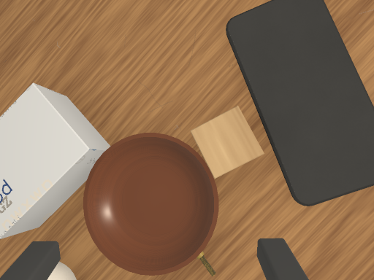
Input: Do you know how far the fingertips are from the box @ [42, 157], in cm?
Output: The separation between the fingertips and the box @ [42, 157] measures 12.1 cm.
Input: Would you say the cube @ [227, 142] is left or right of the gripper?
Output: Relative to the end effector, the cube @ [227, 142] falls on the right.
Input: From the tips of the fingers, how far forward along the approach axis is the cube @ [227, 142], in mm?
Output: Along where the gripper points, the separation between its tips and the cube @ [227, 142] is 74 mm.
